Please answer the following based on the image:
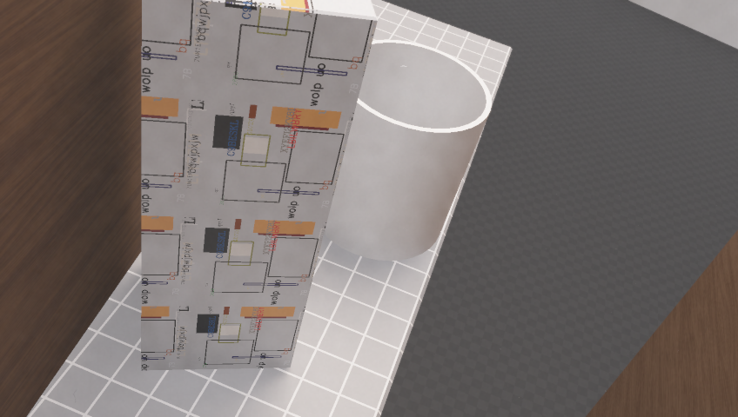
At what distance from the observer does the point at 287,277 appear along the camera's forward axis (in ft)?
0.99

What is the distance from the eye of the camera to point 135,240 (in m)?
0.37

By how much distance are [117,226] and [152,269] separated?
0.06 metres

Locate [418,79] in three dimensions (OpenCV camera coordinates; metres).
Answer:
(0.030, -0.078, 0.427)

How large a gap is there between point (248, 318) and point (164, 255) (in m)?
0.06

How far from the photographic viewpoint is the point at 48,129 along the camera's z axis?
244mm

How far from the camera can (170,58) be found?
0.22 m

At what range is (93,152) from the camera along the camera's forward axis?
0.934ft

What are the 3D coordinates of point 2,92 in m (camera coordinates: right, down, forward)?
(-0.109, -0.035, 0.210)

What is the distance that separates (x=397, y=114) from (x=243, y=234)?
19.4 cm

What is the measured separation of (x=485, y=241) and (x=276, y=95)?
1.40 meters

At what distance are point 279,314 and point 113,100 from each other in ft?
0.38

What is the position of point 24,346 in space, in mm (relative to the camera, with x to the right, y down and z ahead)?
(-136, 55, 280)

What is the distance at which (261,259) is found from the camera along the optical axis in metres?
0.29

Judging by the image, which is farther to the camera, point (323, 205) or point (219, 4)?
point (323, 205)

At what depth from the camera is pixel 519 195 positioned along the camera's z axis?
1.75 m

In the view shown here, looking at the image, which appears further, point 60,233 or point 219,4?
point 60,233

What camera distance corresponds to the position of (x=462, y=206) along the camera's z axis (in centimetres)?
166.9

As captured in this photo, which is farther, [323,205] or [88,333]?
[88,333]

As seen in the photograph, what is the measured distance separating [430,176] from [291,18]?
0.17 m

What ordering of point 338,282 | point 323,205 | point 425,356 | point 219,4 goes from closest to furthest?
point 219,4 → point 323,205 → point 338,282 → point 425,356

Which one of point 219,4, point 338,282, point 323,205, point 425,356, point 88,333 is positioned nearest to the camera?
point 219,4

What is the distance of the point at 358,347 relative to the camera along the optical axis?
1.208 feet
